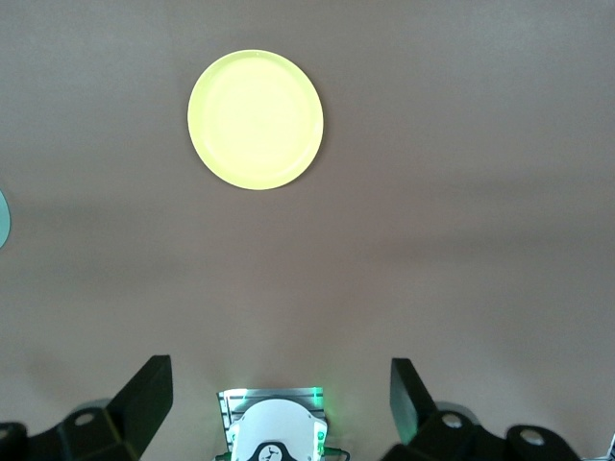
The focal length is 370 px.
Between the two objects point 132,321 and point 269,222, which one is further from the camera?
point 132,321

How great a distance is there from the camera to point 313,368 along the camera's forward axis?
670 mm

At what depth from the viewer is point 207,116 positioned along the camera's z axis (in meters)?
0.515

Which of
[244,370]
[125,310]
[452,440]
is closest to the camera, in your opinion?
[452,440]

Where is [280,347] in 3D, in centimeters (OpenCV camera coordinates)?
(-5.3, 20.3, 65.4)

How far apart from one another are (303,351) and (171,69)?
492 mm

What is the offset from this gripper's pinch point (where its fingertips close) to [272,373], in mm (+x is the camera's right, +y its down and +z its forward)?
(-57, 196, 509)

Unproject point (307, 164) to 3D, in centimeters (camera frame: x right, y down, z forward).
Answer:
(-0.4, -9.6, 53.2)

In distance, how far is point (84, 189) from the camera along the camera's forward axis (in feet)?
1.826

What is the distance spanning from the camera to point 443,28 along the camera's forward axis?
1.583 feet

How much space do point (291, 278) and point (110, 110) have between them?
0.362 meters

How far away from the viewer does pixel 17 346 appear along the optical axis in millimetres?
653

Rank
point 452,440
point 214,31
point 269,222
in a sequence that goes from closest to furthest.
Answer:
point 452,440 < point 214,31 < point 269,222

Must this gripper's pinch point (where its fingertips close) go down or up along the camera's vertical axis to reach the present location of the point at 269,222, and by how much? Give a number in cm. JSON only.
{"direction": "up", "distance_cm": 7.5}

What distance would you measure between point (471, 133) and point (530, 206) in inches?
6.02

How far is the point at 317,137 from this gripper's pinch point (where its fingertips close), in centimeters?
40.7

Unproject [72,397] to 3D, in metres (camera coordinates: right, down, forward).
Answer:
(-0.447, 0.311, 0.693)

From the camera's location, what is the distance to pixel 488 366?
0.669 meters

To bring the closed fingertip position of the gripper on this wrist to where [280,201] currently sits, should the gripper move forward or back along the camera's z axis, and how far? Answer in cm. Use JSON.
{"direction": "forward", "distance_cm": 40.0}

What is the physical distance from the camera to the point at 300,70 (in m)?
0.486

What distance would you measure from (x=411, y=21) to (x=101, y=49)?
0.412 m

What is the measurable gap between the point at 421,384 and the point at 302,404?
25.00 inches

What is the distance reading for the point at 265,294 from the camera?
0.617 m

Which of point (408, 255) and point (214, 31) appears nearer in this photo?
point (214, 31)

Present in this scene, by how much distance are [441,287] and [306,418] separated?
1.117ft

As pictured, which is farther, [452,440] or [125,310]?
[125,310]

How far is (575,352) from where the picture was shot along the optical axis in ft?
2.160
